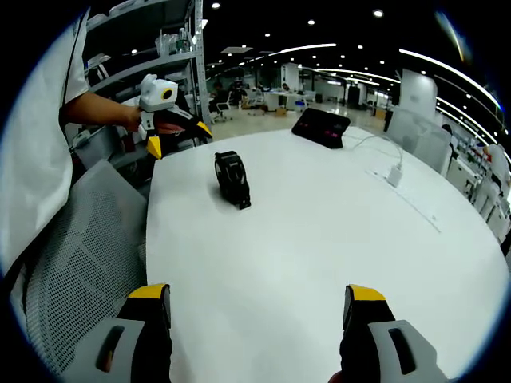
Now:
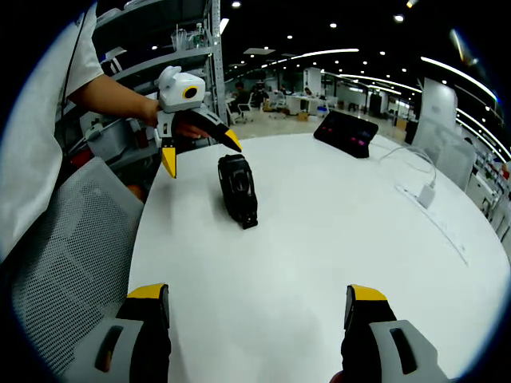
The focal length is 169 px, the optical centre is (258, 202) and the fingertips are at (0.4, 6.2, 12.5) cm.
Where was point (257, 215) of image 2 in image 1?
[250, 198]
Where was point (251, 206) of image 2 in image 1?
[244, 191]
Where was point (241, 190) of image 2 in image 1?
[237, 178]
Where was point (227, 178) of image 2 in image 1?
[224, 169]
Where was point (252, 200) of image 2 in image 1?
[245, 186]
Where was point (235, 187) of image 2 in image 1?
[232, 176]
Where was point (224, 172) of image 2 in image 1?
[221, 165]
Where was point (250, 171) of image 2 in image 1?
[242, 164]
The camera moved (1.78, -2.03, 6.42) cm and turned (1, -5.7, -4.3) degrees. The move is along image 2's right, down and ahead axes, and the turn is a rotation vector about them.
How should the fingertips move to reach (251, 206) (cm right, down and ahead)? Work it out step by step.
Same point in image 1: (244, 191)
Lens distortion: small
With the camera's turn undone = (244, 191) rotated by (-1, 5.7, 4.3) degrees = (262, 194)
Shift in y = 194 - 206 = -12 px
Pixels from centre = 194 - 202 = -8 px
Depth = (focal length × move down - pixels from centre × move ahead) / shift = (169 × (-2.03) - (-8) × 6.42) / (-12) = (-343.07 - (-51.36)) / (-12) = -291.71 / (-12) = 24.3 cm
Right of the camera = (x - centre x) × depth / focal length = (251 - 258) × 24.3 / 169 = -1.0 cm
Down from the camera = (y - centre y) × depth / focal length = (206 - 202) × 24.3 / 169 = 0.6 cm
Offset = (right, down, depth) - fingertips = (-1.0, 0.6, 24.3) - (0.4, 6.2, 12.5) = (-1.4, -5.6, 11.8) cm
Between the fingers? no
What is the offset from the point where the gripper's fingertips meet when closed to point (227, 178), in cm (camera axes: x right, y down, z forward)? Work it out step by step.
Same point in image 1: (224, 169)
Lens distortion: too large to triangulate
Depth by eye ≈ 24.0 cm
Right of the camera = (x - centre x) × depth / focal length = (227 - 258) × 24.0 / 169 = -4.4 cm
Down from the camera = (y - centre y) × depth / focal length = (178 - 202) × 24.0 / 169 = -3.4 cm
Offset = (right, down, depth) - fingertips = (-4.4, -3.4, 24.0) - (0.4, 6.2, 12.5) = (-4.8, -9.6, 11.5) cm
Between the fingers? no
